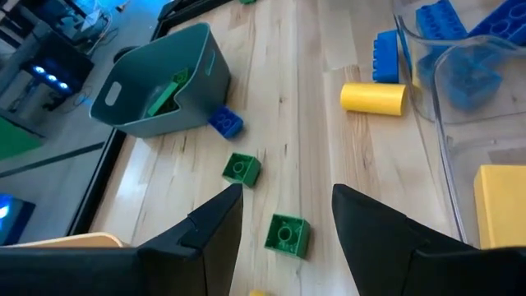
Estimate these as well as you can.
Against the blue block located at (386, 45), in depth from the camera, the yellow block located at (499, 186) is closer.
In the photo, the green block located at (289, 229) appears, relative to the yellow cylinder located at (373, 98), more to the left.
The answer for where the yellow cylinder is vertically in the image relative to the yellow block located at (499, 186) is up.
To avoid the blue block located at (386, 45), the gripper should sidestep left.
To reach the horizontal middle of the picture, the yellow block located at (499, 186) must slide left.
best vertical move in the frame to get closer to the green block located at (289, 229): down
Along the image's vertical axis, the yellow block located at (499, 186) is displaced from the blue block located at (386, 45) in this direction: down.
